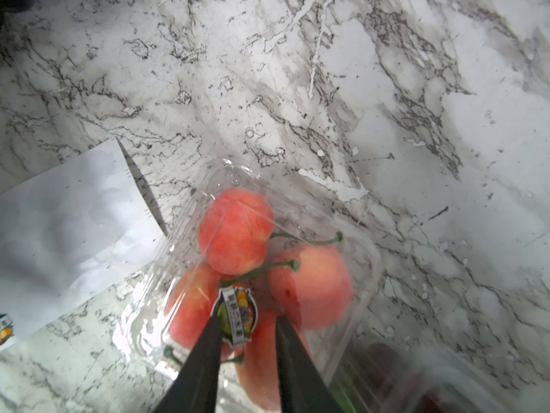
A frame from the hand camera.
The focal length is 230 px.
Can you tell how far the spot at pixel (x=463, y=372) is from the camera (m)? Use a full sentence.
The distance from the camera to the spot at pixel (x=463, y=372) is 0.180 m.

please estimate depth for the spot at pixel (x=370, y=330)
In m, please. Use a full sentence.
Seen from the camera, the spot at pixel (x=370, y=330) lies at a depth of 0.167 m.

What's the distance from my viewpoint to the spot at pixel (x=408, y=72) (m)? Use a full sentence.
In camera coordinates, the spot at pixel (x=408, y=72) has a depth of 0.175 m.

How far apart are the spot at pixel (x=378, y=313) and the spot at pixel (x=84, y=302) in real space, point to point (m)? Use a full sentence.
The actual distance between the spot at pixel (x=378, y=313) and the spot at pixel (x=84, y=302) is close to 0.189 m.

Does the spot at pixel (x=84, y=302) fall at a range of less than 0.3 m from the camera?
Yes

